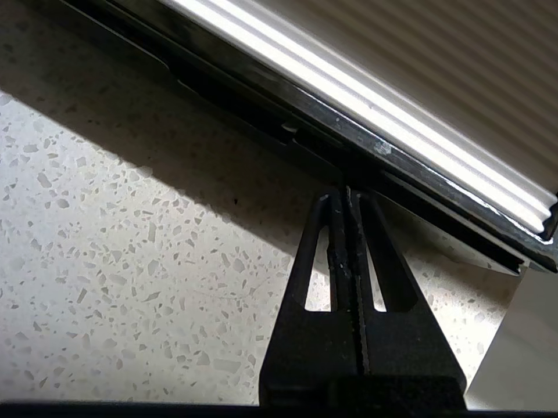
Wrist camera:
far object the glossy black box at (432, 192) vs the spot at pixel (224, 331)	the spot at pixel (224, 331)
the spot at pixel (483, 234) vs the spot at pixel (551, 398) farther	the spot at pixel (551, 398)
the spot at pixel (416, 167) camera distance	10 cm
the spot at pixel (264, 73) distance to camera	10 cm
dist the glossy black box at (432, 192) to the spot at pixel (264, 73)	5 cm
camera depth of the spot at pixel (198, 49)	10 cm
